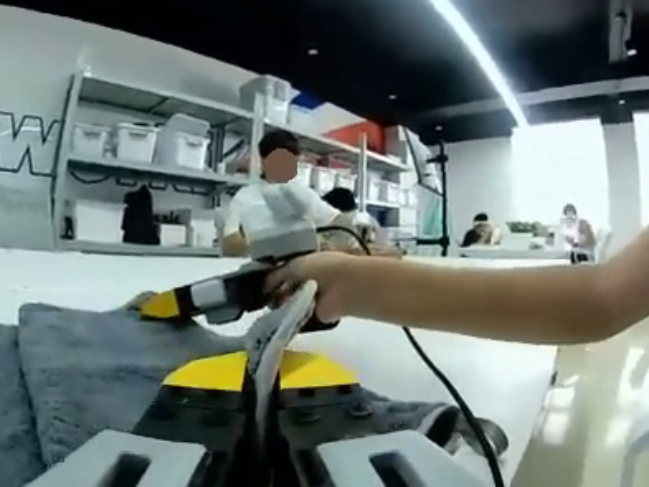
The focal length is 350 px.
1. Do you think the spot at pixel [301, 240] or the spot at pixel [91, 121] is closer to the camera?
It looks like the spot at pixel [301, 240] is nearer.
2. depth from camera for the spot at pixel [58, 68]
Approximately 192 centimeters.
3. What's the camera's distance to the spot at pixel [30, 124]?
183 centimeters.
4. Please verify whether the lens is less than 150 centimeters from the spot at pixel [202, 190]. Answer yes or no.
no
